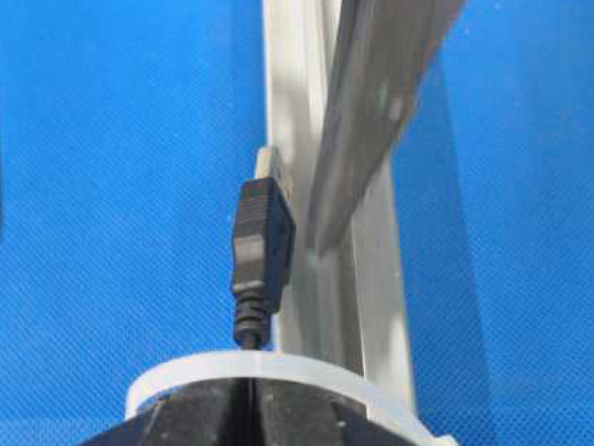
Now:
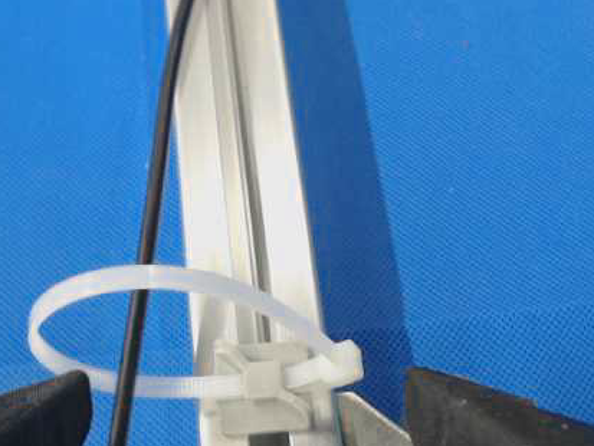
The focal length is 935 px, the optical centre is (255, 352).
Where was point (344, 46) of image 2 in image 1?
[438, 110]
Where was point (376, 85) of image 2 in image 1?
[469, 153]
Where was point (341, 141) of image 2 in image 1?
[431, 209]
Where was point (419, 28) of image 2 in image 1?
[516, 96]
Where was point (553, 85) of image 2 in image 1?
out of view
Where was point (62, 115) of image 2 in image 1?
[144, 159]
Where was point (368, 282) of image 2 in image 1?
[455, 361]
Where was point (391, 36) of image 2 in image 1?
[487, 103]
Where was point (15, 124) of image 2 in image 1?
[94, 164]
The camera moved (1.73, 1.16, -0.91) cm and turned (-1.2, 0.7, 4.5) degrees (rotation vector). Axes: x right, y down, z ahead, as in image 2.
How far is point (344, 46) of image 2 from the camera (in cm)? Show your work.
In image 1: (438, 110)
Lens distortion: small
Without the rotation = (438, 110) rotated by (1.2, -0.7, -4.5) degrees = (407, 76)
Shift in x = 407 - 344 = 63 px
Pixels from centre = 407 - 255 = 152 px
Depth = (focal length * move right - pixels from centre * move ahead) / shift = (935 * 1.73 - 152 * (-0.91)) / 63 = (1617.55 - (-138.32)) / 63 = 1755.87 / 63 = 27.9 cm
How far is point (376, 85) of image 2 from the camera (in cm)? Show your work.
In image 1: (469, 153)
Lens distortion: small
Without the rotation = (469, 153) rotated by (1.2, -0.7, -4.5) degrees = (441, 117)
Shift in x = 441 - 376 = 65 px
Pixels from centre = 441 - 255 = 186 px
Depth = (focal length * move right - pixels from centre * move ahead) / shift = (935 * 1.73 - 186 * (-0.91)) / 65 = (1617.55 - (-169.26)) / 65 = 1786.81 / 65 = 27.5 cm
